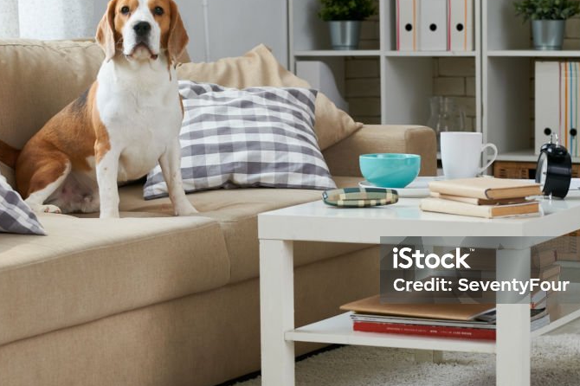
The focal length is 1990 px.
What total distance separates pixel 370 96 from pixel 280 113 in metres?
2.79

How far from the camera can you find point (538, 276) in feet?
13.5

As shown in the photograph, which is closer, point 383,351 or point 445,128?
point 383,351

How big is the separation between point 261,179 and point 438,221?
1.79 m

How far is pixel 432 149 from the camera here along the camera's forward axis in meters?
5.97

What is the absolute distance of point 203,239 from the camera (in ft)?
14.0

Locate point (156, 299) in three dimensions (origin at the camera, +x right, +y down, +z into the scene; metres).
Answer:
(-0.28, 0.22, 4.10)

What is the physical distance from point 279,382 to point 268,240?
0.93 feet

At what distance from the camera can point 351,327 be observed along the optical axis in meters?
3.93

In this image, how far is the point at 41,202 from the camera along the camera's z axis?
472 cm

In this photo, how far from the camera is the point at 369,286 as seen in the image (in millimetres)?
5401

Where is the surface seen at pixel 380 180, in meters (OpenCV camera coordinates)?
(0.19, -0.03, 4.17)

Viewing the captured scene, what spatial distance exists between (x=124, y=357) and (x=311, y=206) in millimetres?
496

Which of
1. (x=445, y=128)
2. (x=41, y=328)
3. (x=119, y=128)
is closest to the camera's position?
(x=41, y=328)

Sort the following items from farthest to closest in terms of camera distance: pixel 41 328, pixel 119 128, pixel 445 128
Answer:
pixel 445 128, pixel 119 128, pixel 41 328

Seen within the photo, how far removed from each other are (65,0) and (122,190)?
885 mm

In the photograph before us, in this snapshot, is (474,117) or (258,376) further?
(474,117)

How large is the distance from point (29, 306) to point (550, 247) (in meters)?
1.43

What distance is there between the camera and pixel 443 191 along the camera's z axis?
3748mm

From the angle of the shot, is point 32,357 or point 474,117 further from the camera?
point 474,117

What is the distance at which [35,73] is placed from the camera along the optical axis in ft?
16.8

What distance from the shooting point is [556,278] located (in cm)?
427

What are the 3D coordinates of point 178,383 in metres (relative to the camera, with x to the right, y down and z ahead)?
(-0.24, 0.41, 4.28)
